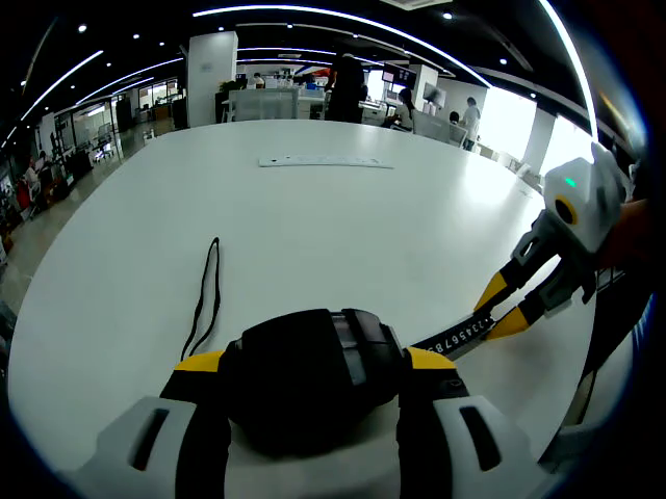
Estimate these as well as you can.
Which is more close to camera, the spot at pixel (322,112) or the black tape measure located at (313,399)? the black tape measure located at (313,399)
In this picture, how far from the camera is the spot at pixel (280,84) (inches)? 164.8 in
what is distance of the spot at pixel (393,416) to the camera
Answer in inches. 4.6 in
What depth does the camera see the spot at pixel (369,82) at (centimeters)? 382.7 cm
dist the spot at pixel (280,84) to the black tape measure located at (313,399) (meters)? 6.031 m
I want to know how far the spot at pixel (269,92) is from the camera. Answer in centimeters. 121.7 cm
